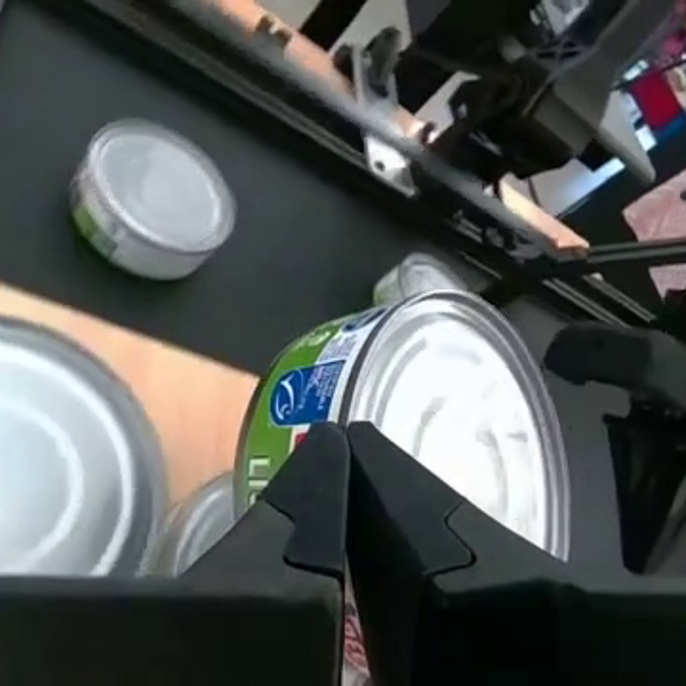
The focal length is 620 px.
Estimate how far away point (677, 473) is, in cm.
30.2
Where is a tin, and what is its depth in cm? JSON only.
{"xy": [155, 208], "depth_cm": 32.2}
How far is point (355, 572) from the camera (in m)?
0.089
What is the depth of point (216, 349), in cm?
34.4
